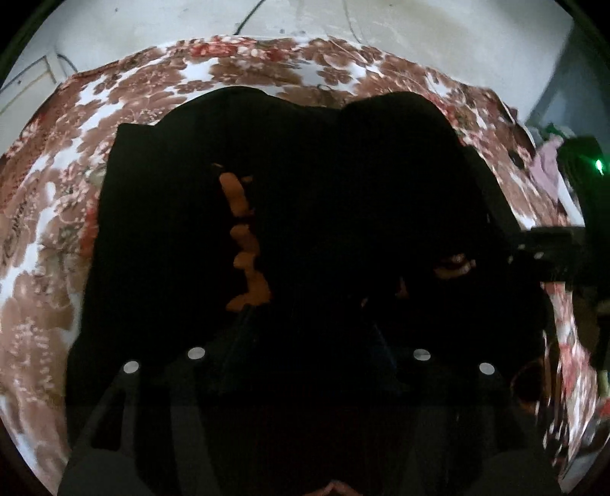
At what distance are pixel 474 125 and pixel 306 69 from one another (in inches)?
21.60

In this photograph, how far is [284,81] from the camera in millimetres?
410

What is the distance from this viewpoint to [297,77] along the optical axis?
0.430 metres

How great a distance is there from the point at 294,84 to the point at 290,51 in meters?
0.214

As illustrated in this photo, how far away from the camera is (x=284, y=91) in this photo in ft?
1.232

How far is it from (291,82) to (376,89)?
0.704ft

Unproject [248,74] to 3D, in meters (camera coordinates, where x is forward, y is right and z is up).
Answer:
(0.393, -0.133, 0.388)

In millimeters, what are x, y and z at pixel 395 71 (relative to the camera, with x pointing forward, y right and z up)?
(528, 266, 557)

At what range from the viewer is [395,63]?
51.9 cm

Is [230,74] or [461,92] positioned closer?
[230,74]

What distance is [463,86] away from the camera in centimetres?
58.3

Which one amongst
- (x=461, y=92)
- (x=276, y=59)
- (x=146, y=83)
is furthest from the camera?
(x=461, y=92)

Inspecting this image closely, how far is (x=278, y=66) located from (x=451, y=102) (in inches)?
22.42

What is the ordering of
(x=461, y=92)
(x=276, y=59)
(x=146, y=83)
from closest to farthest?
1. (x=146, y=83)
2. (x=276, y=59)
3. (x=461, y=92)

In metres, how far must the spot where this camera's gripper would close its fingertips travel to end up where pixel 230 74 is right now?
0.526

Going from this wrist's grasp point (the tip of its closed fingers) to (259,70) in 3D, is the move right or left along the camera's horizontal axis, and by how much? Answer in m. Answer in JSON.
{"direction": "left", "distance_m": 0.113}

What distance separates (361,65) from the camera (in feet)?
1.568

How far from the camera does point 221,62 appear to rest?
0.394 m

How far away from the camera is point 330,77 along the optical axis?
454 mm

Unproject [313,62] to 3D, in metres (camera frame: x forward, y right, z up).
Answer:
(0.466, 0.011, 0.495)

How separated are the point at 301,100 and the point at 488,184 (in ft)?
1.163

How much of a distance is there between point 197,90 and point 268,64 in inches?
8.13

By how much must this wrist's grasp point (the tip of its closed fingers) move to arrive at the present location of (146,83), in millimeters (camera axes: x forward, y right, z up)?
(199, -372, 419)

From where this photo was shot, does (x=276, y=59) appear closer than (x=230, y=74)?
No

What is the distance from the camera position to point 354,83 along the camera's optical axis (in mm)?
451
